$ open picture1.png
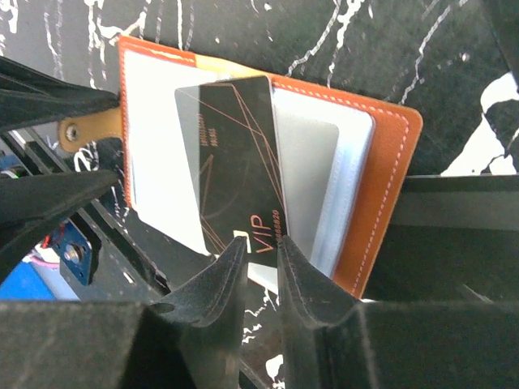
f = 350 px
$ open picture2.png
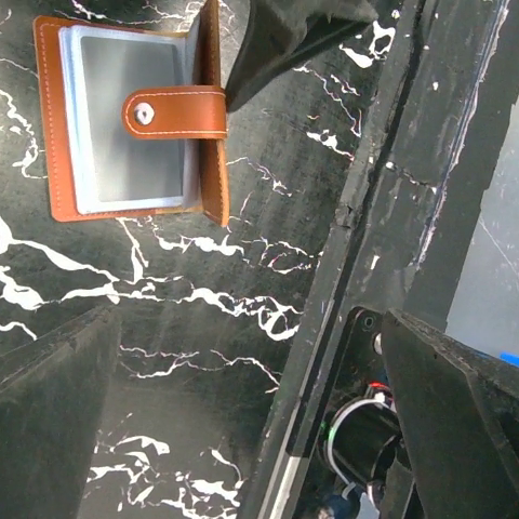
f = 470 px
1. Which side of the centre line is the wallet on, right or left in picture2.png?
left
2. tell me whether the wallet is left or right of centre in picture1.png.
right
